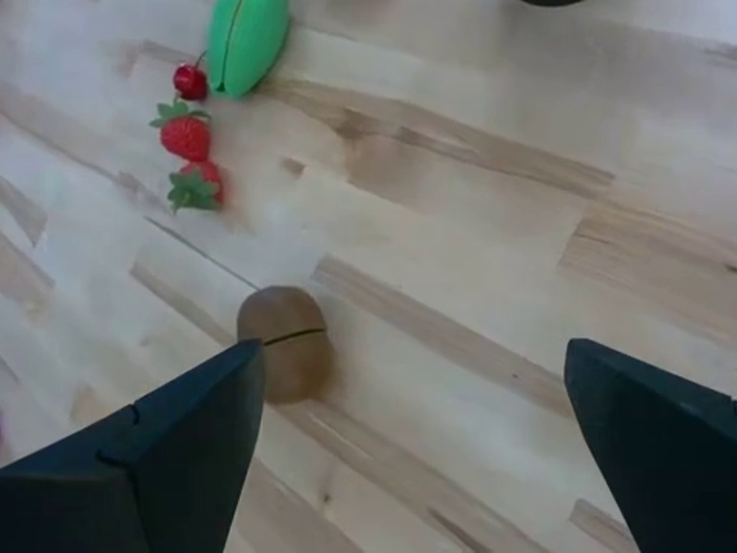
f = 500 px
The estimated depth of point (645, 447) from the camera is 8.0 centimeters.
From the look of it, point (223, 503) is 8.4 centimeters from the camera.
The camera is separated from point (381, 33) by 31.8 centimeters.
From the viewpoint of this photo, point (378, 429) is 27.2 centimeters away.
The distance between the lens and point (3, 178) is 50.0 centimeters.
Looking through the camera, point (51, 326) is about 42.1 centimeters away.
